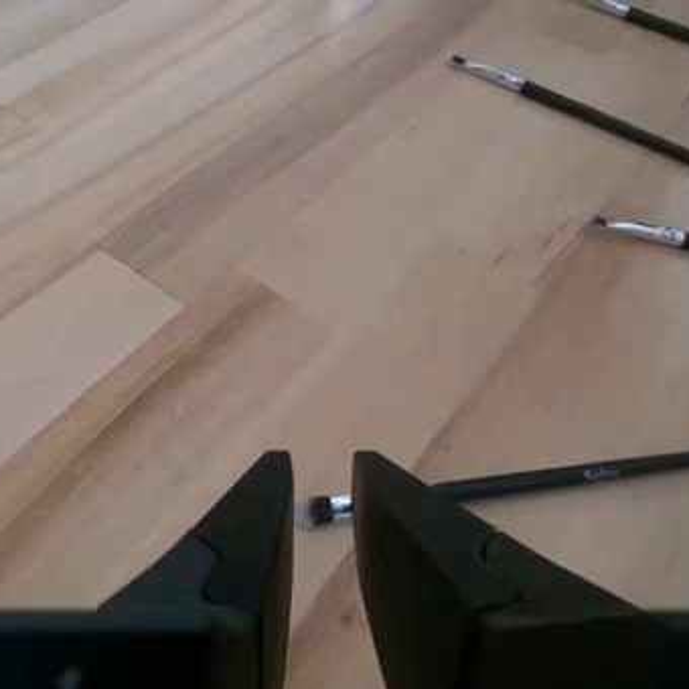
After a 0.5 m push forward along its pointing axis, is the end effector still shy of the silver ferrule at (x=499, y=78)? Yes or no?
No
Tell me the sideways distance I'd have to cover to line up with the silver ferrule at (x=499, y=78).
Right: 0.103 m
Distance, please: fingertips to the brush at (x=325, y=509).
0.077 m
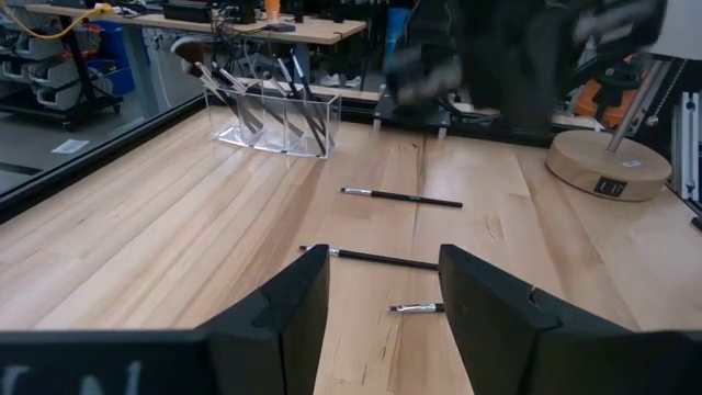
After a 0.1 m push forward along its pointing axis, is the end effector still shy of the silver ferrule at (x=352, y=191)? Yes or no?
Yes
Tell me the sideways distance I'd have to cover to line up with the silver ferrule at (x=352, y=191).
Left: 0.013 m
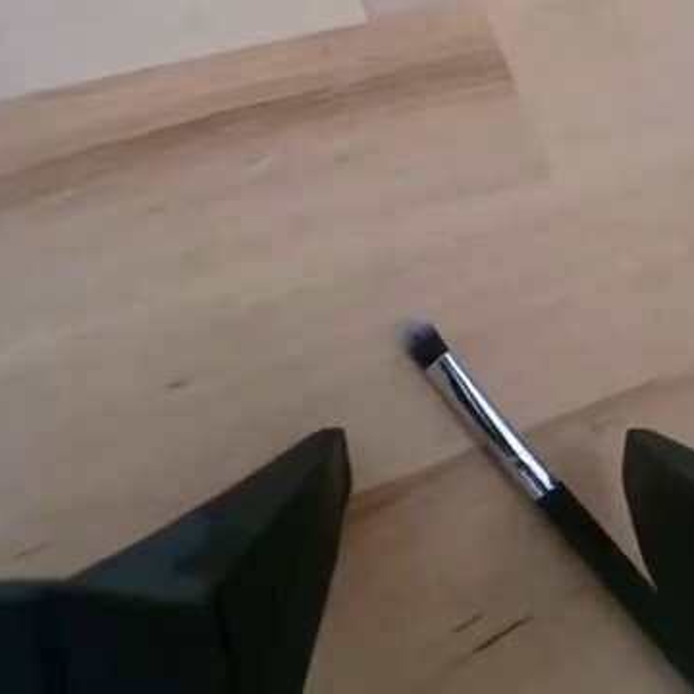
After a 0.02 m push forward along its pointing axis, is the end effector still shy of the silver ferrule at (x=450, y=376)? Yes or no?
No
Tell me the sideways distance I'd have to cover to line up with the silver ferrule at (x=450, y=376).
Left: 0.007 m
